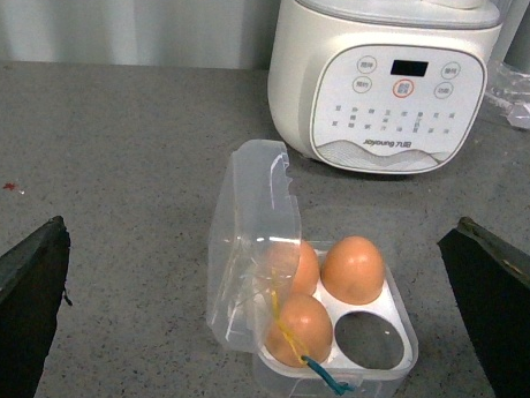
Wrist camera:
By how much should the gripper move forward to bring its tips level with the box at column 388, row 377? 8.4 cm.
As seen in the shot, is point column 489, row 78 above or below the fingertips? Above.
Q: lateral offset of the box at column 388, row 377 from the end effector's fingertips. Right by 9.3 cm.
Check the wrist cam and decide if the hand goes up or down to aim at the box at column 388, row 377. Down.
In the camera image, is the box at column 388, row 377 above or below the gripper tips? Below.
